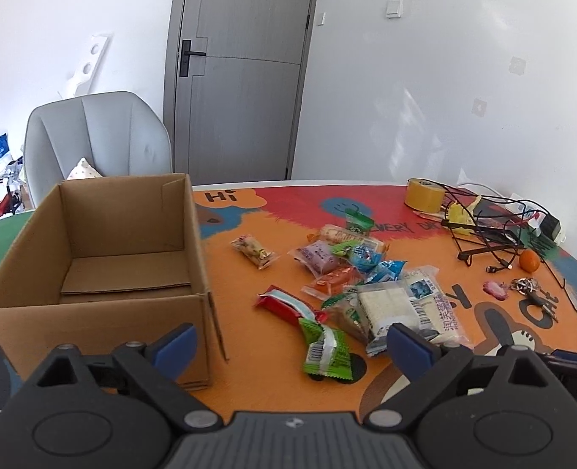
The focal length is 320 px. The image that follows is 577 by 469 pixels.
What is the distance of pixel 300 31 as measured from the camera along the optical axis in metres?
1.677

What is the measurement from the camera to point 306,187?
60.2 centimetres

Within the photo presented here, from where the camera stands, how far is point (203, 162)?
74.56 inches

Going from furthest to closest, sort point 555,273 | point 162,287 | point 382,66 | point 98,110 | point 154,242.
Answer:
point 382,66 > point 98,110 > point 555,273 > point 154,242 > point 162,287

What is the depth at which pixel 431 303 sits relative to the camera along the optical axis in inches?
11.18

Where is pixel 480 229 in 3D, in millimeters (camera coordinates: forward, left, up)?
(528, -370, 14)

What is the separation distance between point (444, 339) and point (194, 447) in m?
0.261

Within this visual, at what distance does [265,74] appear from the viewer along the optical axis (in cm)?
175.2

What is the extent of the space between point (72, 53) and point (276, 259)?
1794mm

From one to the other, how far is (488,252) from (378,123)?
3.077 ft

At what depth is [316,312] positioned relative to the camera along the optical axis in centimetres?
28.7

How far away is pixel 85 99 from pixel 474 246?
41.26 inches

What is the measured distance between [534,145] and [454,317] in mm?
703

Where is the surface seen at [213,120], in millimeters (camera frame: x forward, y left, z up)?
(1785, 453, 693)

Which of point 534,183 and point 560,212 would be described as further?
point 534,183

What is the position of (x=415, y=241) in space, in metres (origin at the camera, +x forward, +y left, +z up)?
(0.462, -0.198, -0.010)

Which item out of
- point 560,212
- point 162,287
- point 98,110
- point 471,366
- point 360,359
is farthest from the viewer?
point 98,110

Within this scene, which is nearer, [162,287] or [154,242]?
[162,287]

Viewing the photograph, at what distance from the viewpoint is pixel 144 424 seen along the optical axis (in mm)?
52

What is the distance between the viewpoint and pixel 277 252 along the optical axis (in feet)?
1.275

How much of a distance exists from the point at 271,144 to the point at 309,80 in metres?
0.495

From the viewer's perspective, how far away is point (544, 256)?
1.629ft

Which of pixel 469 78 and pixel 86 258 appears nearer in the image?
pixel 86 258
